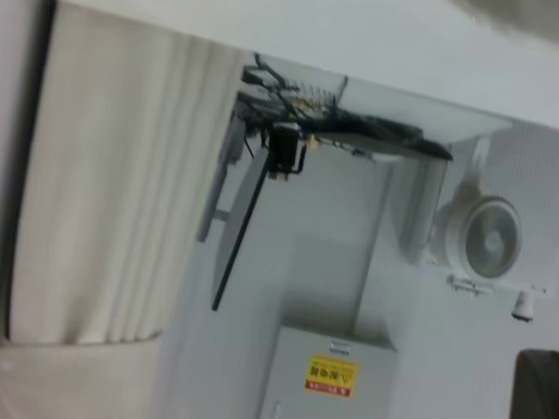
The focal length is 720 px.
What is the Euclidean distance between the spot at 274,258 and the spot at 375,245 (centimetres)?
Roughly 42.7 centimetres.
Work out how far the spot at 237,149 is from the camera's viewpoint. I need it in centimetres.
Roughly 213.5 centimetres.
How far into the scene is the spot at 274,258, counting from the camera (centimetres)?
Roughly 301.5 centimetres.
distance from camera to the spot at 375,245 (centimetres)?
Roughly 301.8 centimetres.
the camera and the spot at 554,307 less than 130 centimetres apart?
No.
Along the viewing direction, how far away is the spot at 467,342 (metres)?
Roughly 3.045 metres.
